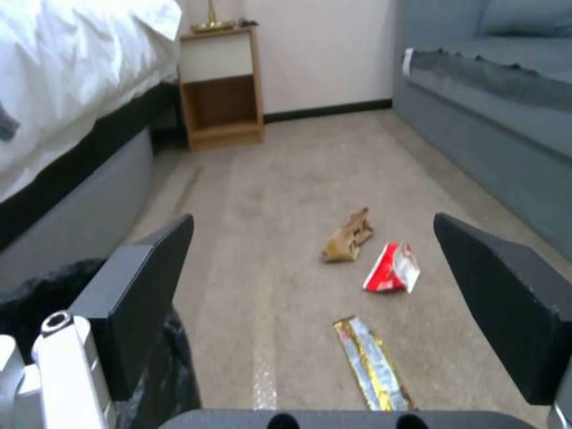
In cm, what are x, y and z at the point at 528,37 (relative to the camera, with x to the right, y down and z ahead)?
(102.7, -57.8, 123.1)

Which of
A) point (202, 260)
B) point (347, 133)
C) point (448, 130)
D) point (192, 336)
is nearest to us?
point (192, 336)

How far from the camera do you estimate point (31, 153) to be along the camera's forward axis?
0.580 m

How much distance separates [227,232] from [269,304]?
1.053 ft

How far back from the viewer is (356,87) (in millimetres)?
1836

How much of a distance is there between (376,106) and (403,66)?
40.2 centimetres

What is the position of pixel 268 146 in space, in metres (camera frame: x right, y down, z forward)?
(-0.101, -0.284, 1.547)

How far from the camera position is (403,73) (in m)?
1.496

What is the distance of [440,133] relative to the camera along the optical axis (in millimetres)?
1230

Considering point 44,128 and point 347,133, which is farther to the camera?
point 347,133

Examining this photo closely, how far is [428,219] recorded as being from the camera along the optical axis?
2.905 feet

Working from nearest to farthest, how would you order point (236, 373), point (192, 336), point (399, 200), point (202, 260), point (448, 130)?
point (236, 373)
point (192, 336)
point (202, 260)
point (399, 200)
point (448, 130)

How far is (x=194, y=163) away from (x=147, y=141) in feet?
0.808

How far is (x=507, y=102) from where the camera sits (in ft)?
2.650

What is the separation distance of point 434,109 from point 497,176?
0.438 meters

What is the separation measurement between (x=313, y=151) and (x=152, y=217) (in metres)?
0.755

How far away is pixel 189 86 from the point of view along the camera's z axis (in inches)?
61.62

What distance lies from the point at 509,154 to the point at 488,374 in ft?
1.797

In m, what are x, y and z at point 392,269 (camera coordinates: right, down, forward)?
(0.242, 0.089, 0.673)

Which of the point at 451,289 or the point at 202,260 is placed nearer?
the point at 451,289

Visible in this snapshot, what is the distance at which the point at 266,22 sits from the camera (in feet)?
5.564

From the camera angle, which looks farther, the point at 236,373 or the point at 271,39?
the point at 271,39

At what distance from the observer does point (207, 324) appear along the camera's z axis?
65.5 centimetres
